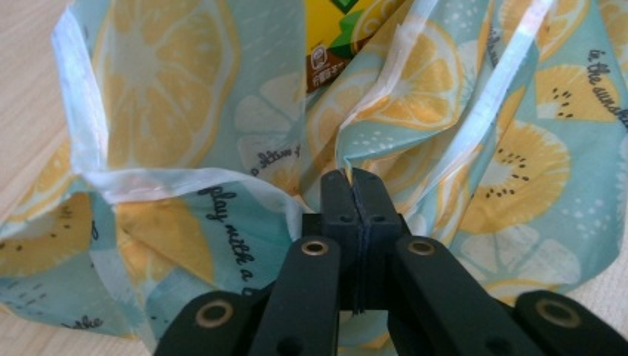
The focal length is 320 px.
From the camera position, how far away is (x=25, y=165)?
15.8 cm

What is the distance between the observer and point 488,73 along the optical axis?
0.115m

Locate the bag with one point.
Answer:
[185, 111]

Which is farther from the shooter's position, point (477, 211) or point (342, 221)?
point (477, 211)

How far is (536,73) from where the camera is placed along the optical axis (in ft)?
0.405

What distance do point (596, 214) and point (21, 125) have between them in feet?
0.824

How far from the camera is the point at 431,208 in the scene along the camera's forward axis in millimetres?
102

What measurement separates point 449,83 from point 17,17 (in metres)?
0.256

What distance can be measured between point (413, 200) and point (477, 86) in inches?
1.91

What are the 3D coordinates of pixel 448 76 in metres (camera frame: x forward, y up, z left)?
(0.108, 0.034, -0.046)

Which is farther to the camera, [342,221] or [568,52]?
[568,52]

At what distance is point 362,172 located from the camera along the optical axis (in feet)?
0.325

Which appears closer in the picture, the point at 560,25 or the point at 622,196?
the point at 622,196

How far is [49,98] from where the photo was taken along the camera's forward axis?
172mm

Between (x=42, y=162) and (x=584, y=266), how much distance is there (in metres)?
0.226

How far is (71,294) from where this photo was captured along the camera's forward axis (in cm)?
9.9

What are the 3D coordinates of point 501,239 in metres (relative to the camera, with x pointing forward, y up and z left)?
(0.104, -0.020, -0.061)

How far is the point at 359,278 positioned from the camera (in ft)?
0.259
